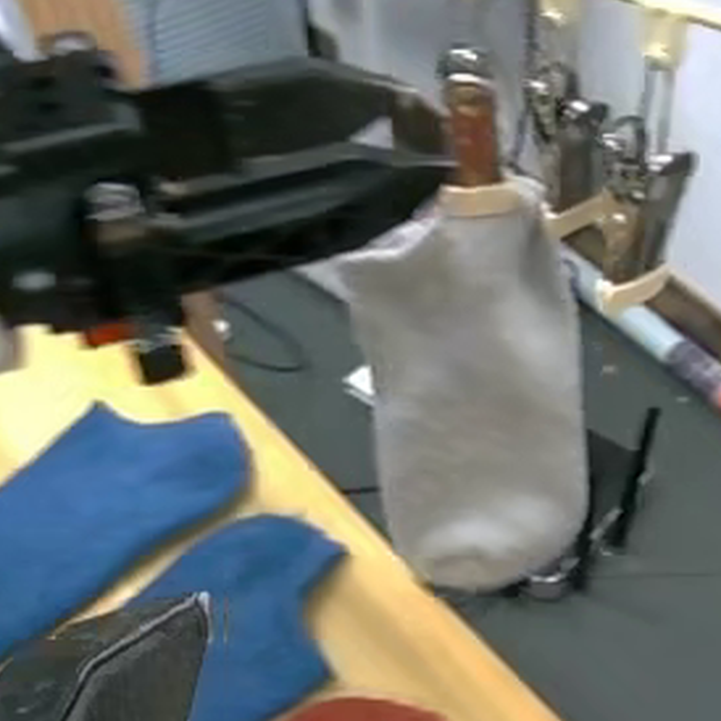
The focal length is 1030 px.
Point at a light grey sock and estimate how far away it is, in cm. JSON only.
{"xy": [461, 303], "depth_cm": 31.9}
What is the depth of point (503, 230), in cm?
29.6
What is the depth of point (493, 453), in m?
0.38
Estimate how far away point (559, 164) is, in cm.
25.2
